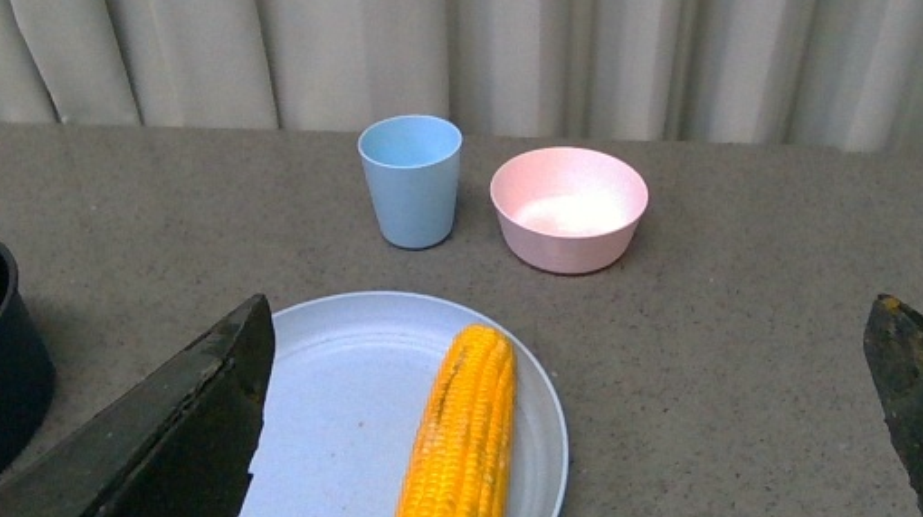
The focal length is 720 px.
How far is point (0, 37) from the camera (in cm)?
69.5
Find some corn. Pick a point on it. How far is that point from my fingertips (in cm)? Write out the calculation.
Where the fingertips would meet: at (553, 313), depth: about 10.0 cm
Corn: at (449, 514), depth: about 31.5 cm
Ahead = object depth - fingertip depth = 31.5 - 10.0 = 21.5 cm
Right of the fingertips: about -2.8 cm
Down from the fingertips: about 13.7 cm
Straight-line distance = sqrt(ahead^2 + right^2 + down^2) = sqrt(21.5^2 + (-2.8)^2 + 13.7^2) = 25.6 cm
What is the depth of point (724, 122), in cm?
71.4
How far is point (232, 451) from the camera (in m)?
0.086
